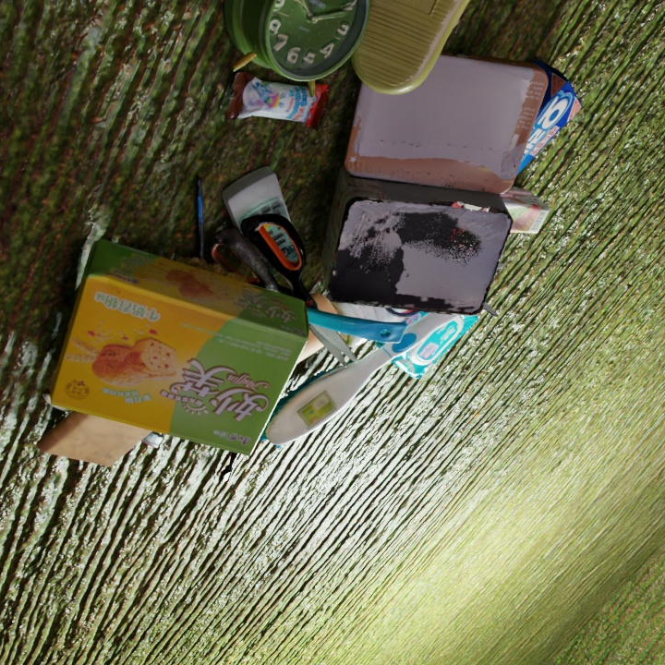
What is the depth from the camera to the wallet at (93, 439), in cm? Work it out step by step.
Opposite edges: (37, 446), (149, 432)
Real span parallel to the image plane: about 12.1 cm
Span in pixels = sqrt((149 - 37)^2 + (446 - 432)^2) = 113 px
Focal length: about 850 px
Depth = focal length * real span / span in pixels = 850 * 12.1 / 113 = 91.0 cm
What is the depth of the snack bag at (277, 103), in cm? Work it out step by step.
Opposite edges: (232, 94), (325, 108)
Real span parallel to the image plane: about 8.4 cm
Span in pixels = sqrt((325 - 232)^2 + (108 - 94)^2) = 94 px
Depth = focal length * real span / span in pixels = 850 * 8.4 / 94 = 76.0 cm
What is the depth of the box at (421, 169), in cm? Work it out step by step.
Opposite edges: (462, 56), (400, 308)
Real span parallel to the image plane: about 26.1 cm
Span in pixels = sqrt((462 - 400)^2 + (308 - 56)^2) = 260 px
Depth = focal length * real span / span in pixels = 850 * 26.1 / 260 = 85.3 cm
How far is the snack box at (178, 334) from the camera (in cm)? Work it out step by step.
Opposite edges: (70, 317), (287, 382)
Real span parallel to the image plane: about 21.5 cm
Span in pixels = sqrt((287 - 70)^2 + (382 - 317)^2) = 227 px
Depth = focal length * real span / span in pixels = 850 * 21.5 / 227 = 80.5 cm
